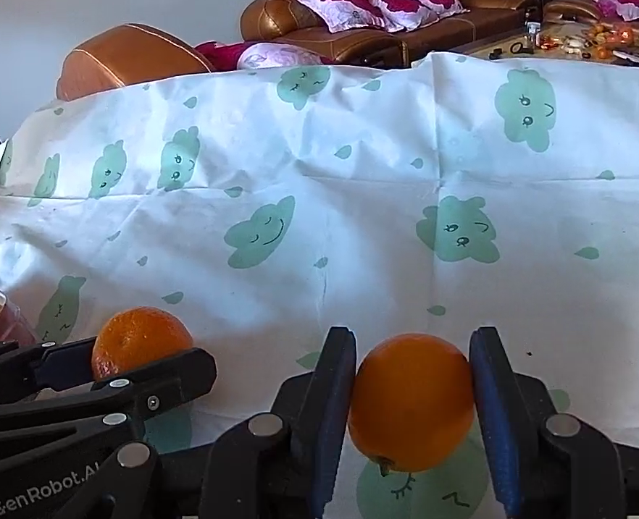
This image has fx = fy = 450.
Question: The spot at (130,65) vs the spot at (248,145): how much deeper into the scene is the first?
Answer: 829 millimetres

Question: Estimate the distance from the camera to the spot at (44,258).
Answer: 303 millimetres

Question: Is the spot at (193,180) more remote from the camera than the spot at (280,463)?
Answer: Yes

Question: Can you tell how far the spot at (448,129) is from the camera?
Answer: 293 millimetres

